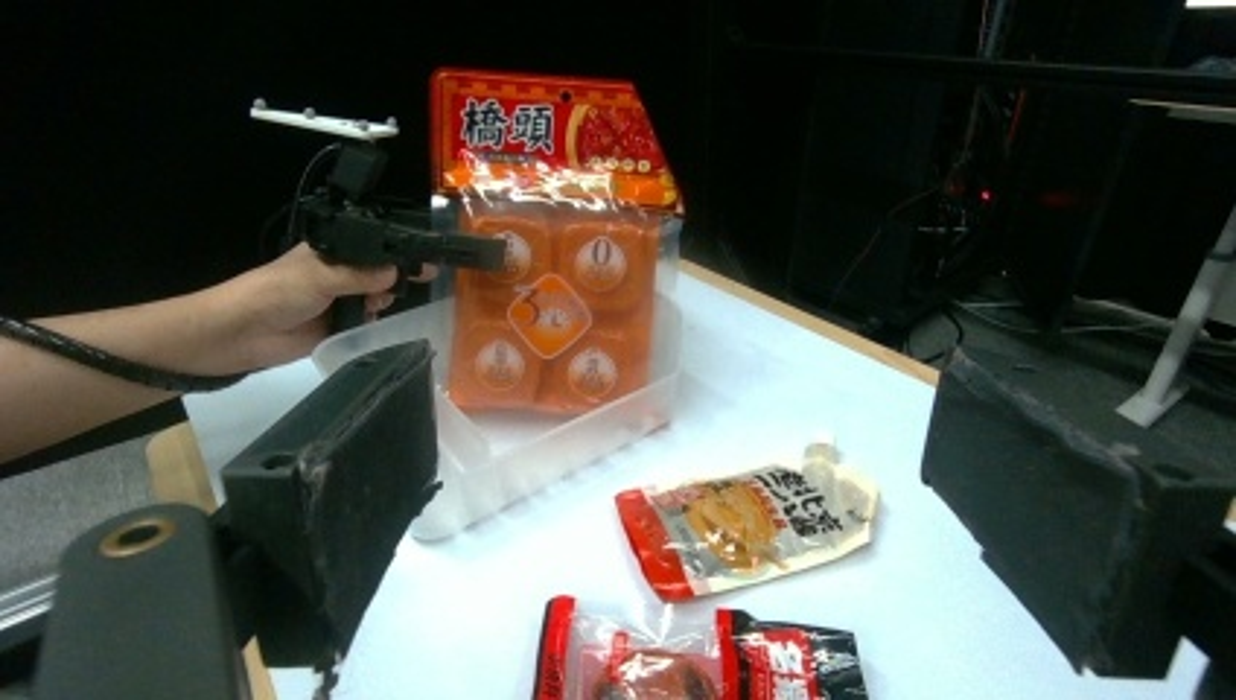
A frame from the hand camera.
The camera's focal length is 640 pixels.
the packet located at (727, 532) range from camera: 0.37m
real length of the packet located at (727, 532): 0.16m
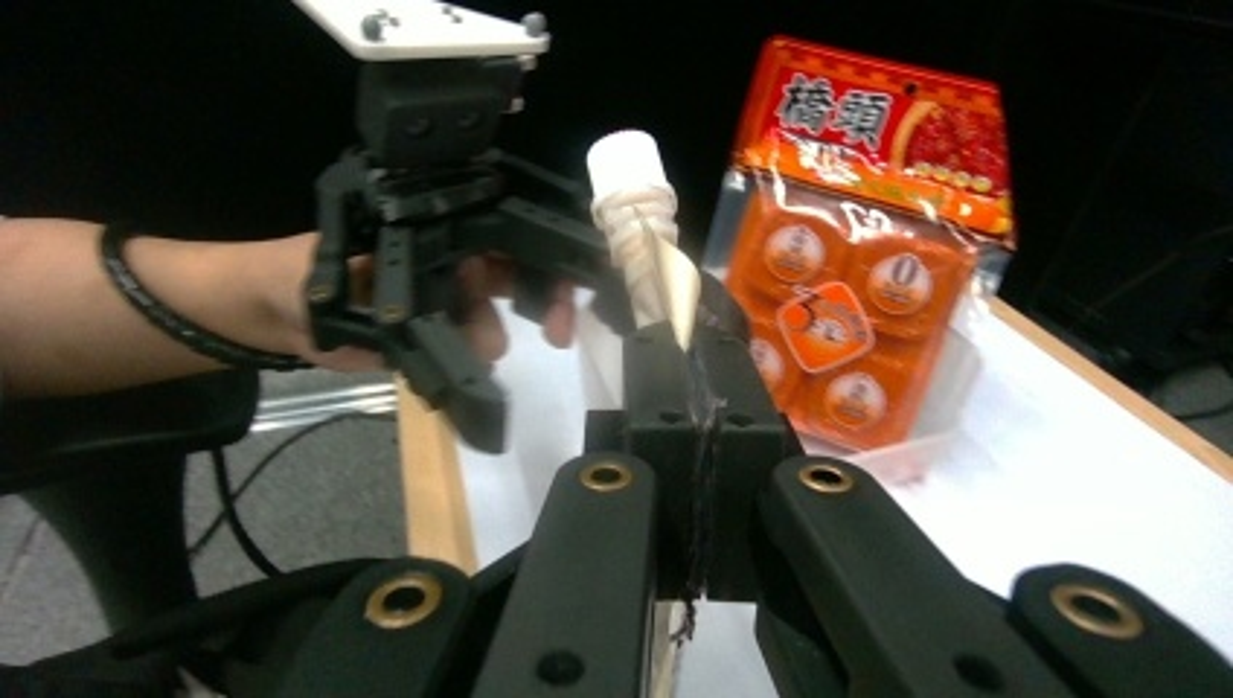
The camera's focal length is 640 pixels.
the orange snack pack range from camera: 0.40m
